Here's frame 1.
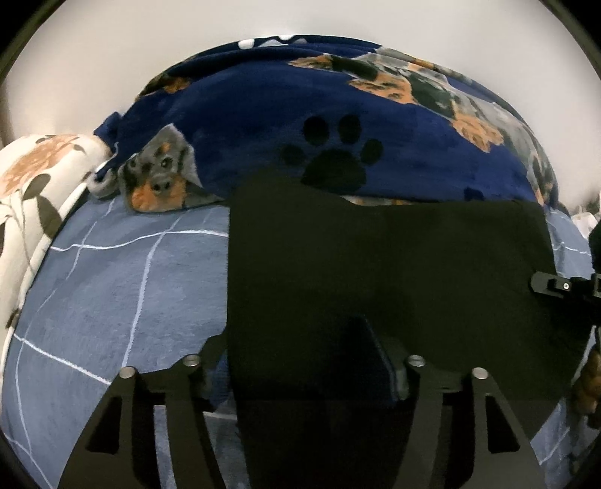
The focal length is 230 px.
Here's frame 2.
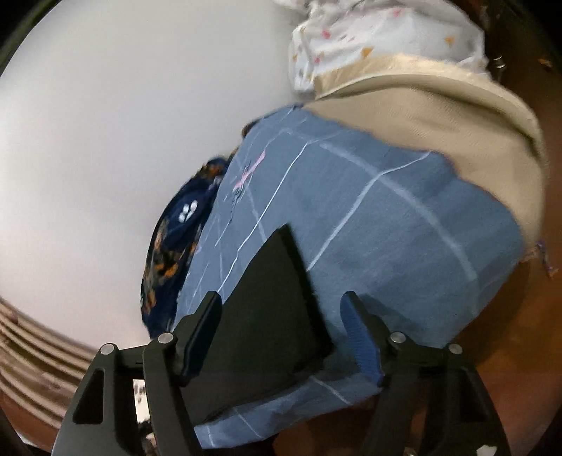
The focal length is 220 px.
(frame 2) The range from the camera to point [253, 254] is ten inches.
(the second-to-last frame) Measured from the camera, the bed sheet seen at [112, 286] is five inches away.
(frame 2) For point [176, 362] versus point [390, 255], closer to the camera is point [176, 362].
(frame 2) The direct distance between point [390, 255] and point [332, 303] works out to two inches.
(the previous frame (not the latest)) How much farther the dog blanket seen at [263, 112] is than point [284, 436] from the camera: three inches.
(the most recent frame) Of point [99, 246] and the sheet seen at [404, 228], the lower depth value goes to the sheet seen at [404, 228].
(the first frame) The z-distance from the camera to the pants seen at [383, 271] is five inches.
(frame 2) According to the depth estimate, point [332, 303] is five inches from the camera.
